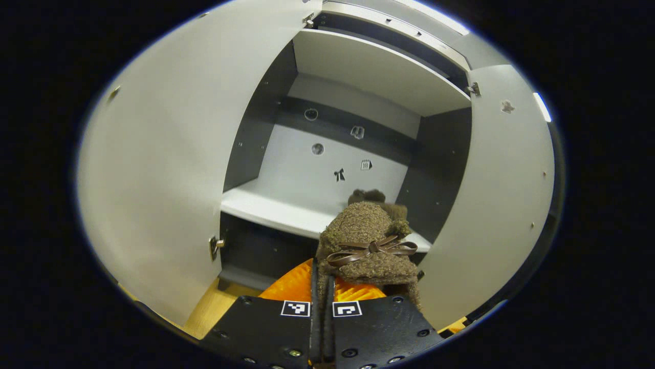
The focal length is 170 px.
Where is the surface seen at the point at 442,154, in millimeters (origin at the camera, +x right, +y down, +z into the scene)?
(341, -104, 384)

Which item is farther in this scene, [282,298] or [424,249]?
[424,249]

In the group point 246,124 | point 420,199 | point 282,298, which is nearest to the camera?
point 282,298

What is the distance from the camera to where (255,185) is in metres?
0.51

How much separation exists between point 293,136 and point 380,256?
0.47 m

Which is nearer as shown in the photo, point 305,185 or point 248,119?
point 248,119

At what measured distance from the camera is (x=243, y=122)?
0.835ft

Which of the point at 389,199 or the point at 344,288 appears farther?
the point at 389,199

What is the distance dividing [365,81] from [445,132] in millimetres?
314

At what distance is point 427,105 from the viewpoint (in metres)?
0.41

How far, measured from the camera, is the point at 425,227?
1.223 feet

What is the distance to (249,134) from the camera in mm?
315

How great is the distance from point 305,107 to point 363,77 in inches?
8.54

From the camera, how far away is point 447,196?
331 millimetres

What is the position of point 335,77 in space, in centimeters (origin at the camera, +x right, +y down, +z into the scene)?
(2.9, -40.7, 43.4)

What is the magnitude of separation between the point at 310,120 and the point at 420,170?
401 millimetres

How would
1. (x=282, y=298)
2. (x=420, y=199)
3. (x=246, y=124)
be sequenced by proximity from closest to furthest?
1. (x=282, y=298)
2. (x=246, y=124)
3. (x=420, y=199)

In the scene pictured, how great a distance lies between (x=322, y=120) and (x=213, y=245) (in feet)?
1.58

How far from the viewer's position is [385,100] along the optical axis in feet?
1.52

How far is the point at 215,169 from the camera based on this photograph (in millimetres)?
216

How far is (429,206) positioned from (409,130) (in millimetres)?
310

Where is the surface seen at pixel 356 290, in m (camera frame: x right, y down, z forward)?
(0.019, 0.075, 0.082)

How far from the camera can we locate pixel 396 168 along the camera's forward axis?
54.2 cm
